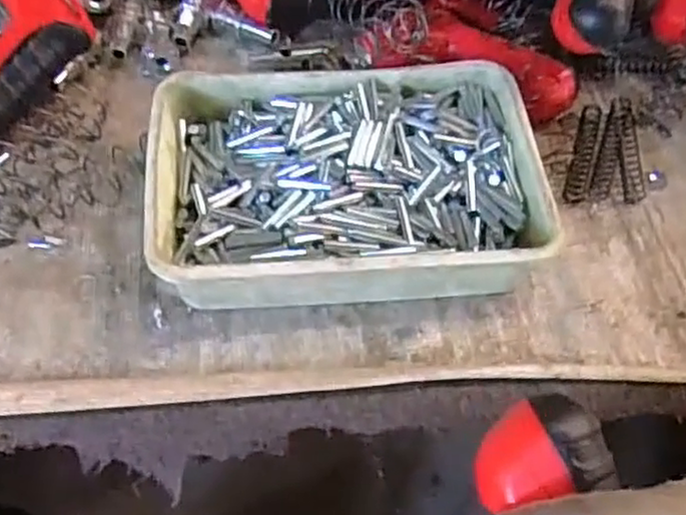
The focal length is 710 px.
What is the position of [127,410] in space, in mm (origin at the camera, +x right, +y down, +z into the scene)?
(-99, 70, 327)

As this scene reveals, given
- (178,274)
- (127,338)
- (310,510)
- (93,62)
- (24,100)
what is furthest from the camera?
(310,510)

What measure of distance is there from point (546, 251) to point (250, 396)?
0.500 ft

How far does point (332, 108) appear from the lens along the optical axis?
1.279ft

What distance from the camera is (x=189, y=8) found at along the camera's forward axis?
47.1 centimetres

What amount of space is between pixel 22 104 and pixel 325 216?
0.639ft

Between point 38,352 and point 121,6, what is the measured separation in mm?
246

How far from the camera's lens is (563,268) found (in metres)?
0.378

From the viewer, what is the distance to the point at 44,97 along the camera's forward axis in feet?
1.375

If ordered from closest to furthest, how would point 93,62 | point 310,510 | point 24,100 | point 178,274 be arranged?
point 178,274 → point 24,100 → point 93,62 → point 310,510

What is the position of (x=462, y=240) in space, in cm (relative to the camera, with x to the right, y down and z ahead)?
(6.1, -0.8, 36.3)

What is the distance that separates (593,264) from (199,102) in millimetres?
235

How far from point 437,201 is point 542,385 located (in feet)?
0.353

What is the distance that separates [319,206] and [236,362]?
8.7 centimetres

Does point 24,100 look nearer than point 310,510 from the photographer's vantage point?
Yes

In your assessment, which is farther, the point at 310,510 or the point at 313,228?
the point at 310,510

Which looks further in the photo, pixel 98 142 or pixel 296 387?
pixel 98 142

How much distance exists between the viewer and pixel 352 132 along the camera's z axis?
38.3 cm

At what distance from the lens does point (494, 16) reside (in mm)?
432

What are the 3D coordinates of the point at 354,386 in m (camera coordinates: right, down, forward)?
(0.005, 0.060, 0.330)

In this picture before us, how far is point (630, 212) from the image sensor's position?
0.403m

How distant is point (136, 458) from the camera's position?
362 millimetres

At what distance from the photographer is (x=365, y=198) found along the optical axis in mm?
371
